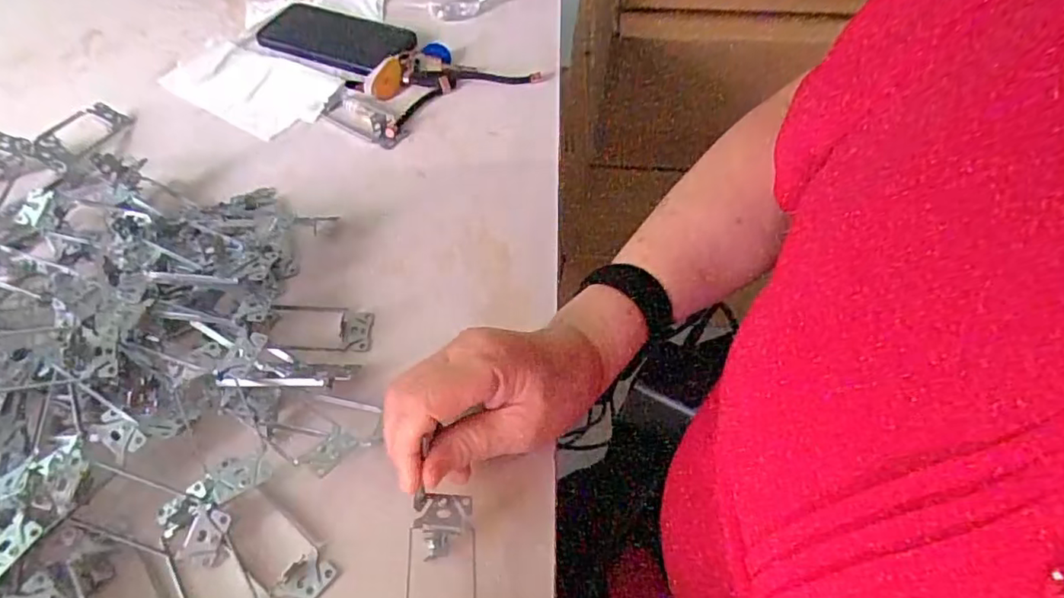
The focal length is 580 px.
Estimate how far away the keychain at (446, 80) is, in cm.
57.2
